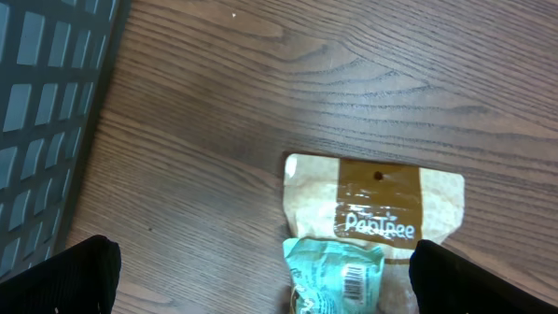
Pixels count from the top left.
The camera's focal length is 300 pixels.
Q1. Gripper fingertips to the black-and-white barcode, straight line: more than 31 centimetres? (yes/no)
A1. No.

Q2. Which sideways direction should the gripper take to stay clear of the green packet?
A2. Left.

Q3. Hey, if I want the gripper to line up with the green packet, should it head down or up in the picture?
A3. Down.

